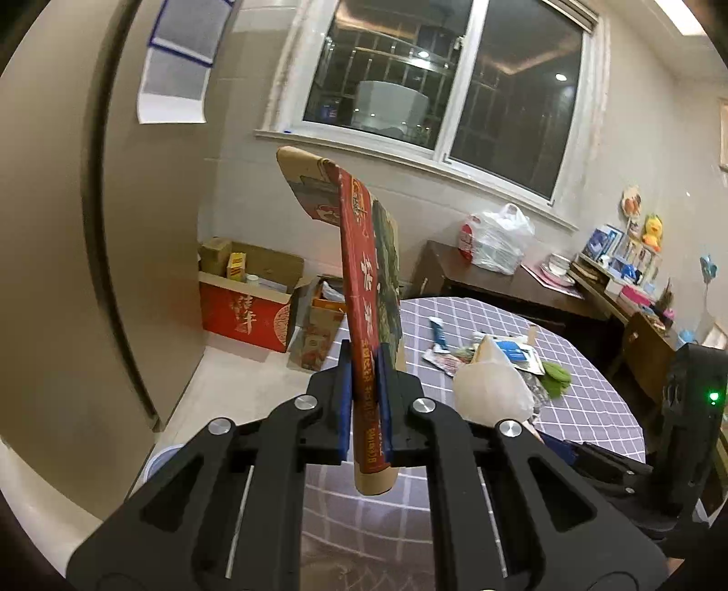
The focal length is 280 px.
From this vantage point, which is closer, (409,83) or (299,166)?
(299,166)

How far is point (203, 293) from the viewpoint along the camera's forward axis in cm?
109.1

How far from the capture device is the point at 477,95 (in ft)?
3.38

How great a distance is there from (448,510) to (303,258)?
4.240 ft

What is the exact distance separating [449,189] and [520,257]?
0.42 meters

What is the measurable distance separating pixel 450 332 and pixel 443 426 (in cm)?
40.9

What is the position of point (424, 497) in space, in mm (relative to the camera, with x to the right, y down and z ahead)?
(52, 192, 191)

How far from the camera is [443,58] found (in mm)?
993

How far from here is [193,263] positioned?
861 mm

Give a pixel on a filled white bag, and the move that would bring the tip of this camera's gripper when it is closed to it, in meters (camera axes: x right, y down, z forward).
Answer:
(496, 241), offset (0.505, -0.188, 0.871)

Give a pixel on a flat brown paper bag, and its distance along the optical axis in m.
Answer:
[364, 291], 0.118 m

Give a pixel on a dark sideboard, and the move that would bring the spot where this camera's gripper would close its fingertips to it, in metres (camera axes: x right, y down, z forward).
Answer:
(501, 282), offset (0.498, -0.030, 0.825)

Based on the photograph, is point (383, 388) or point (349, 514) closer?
point (383, 388)

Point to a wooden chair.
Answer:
(646, 337)

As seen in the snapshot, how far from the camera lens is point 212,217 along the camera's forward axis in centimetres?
119.8

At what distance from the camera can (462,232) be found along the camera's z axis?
1153 mm

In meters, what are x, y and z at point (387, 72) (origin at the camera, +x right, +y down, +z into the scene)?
(0.103, -0.982, 1.059)

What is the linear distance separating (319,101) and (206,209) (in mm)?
748

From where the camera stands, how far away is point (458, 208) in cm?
116.4

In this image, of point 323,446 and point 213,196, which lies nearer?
point 323,446

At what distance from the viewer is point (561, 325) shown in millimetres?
910
